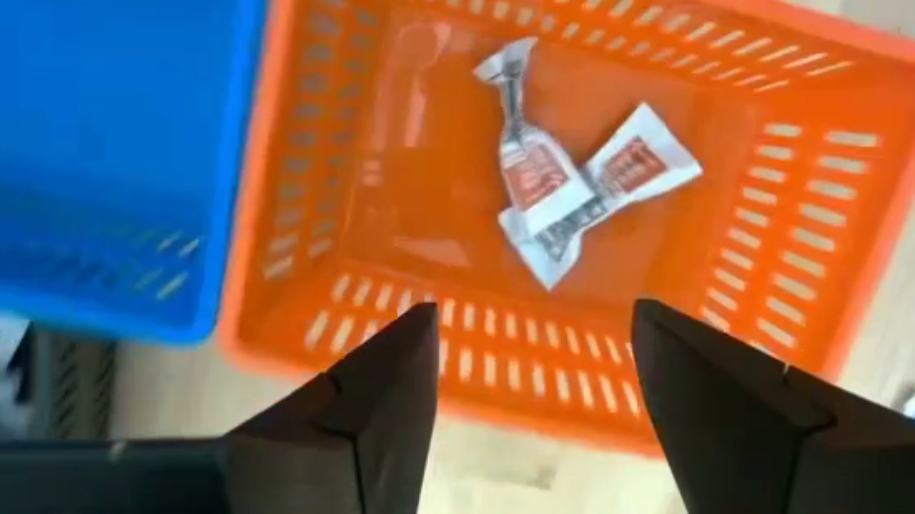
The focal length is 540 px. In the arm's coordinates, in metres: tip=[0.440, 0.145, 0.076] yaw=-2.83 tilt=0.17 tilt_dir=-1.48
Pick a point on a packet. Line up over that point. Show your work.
Packet: pixel (549, 192)
Where the gripper would land: (505, 242)
Error right in the picture ≈ 0.012 m
Error up in the picture ≈ 0.019 m
Picture right, in the arm's axes = (cos(yaw), sin(yaw)) = (cos(-2.83), sin(-2.83)) = (-0.952, -0.307)
Picture up, in the arm's axes = (-sin(yaw), cos(yaw)) = (0.307, -0.952)
Move = error right · picture right + error up · picture up = 0.012 · (-0.952, -0.307) + 0.019 · (0.307, -0.952) = (-0.006, -0.022) m
Goal = tip + move = (0.440, 0.145) + (-0.006, -0.022) = (0.434, 0.123) m
Length of the move = √((-0.006)² + (-0.022)²) = 0.023 m
Lined up already (within 0.02 m)? 0.023 ≥ 0.02, so no
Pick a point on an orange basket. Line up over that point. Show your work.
Orange basket: pixel (804, 100)
Where the gripper would land: (505, 242)
Error right in the picture ≈ 0.083 m
Error up in the picture ≈ 0.046 m
Picture right, in the arm's axes = (cos(yaw), sin(yaw)) = (cos(-2.83), sin(-2.83)) = (-0.952, -0.307)
Picture up, in the arm's axes = (-sin(yaw), cos(yaw)) = (0.307, -0.952)
Move = error right · picture right + error up · picture up = 0.083 · (-0.952, -0.307) + 0.046 · (0.307, -0.952) = (-0.065, -0.069) m
Goal = tip + move = (0.440, 0.145) + (-0.065, -0.069) = (0.375, 0.076) m
Length of the move = √((-0.065)² + (-0.069)²) = 0.095 m
Lined up already (within 0.02 m)? 0.095 ≥ 0.02, so no
